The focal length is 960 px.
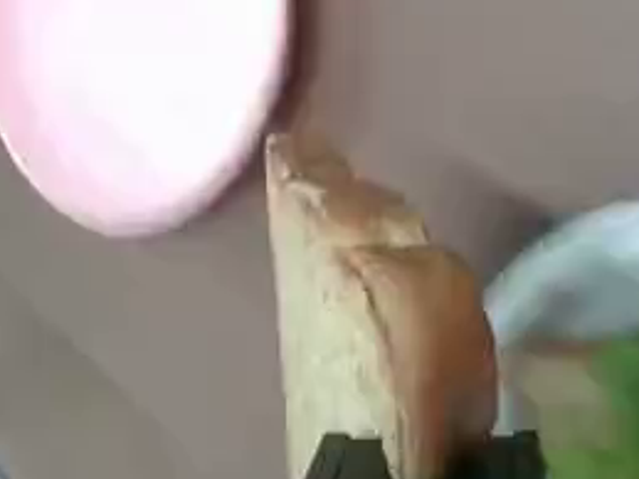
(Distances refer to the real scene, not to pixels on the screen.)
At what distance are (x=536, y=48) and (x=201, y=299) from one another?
206 millimetres

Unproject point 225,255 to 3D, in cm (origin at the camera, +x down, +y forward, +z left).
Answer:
(0.7, 45.9, 4.2)

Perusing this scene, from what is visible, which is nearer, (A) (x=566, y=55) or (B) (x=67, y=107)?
(A) (x=566, y=55)

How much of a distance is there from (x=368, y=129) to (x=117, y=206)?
0.13 meters

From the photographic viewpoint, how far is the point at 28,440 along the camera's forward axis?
556 mm

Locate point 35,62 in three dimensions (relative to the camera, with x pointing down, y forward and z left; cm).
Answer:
(-9.1, 51.3, 14.2)

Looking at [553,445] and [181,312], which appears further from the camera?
[181,312]

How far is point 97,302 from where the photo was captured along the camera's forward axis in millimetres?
515

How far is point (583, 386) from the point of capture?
1.067ft

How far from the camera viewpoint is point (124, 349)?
0.51m

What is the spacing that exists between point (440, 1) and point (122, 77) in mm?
179

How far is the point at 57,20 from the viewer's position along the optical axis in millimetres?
507

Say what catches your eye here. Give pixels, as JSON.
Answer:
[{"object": "tan bread slice", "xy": [358, 322]}]

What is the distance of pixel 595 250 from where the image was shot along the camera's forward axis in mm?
332

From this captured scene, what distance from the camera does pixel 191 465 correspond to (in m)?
0.48

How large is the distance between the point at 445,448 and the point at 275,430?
32.0 cm

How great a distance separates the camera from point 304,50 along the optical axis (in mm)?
422

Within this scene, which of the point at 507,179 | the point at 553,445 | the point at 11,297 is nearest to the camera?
the point at 553,445
